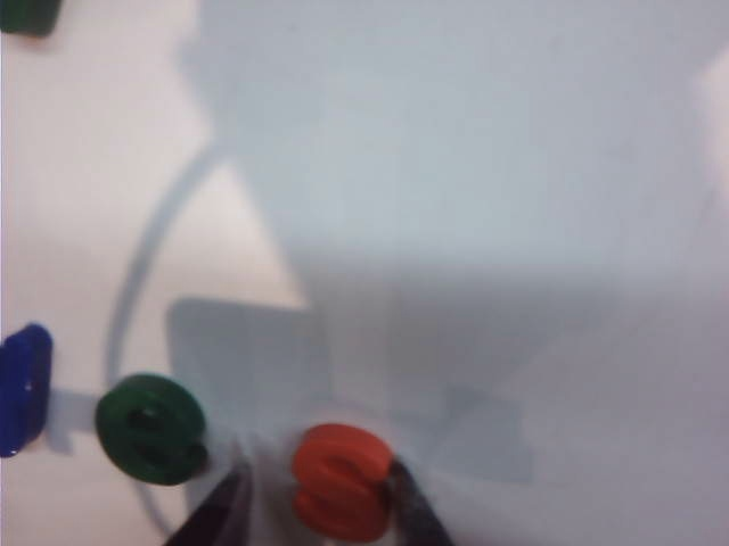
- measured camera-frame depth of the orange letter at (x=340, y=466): 9 centimetres
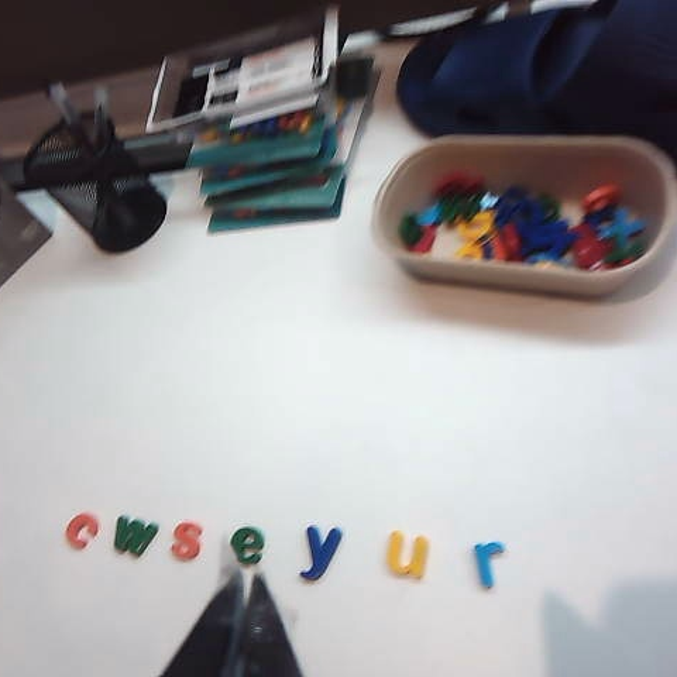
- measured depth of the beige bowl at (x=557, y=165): 45 centimetres
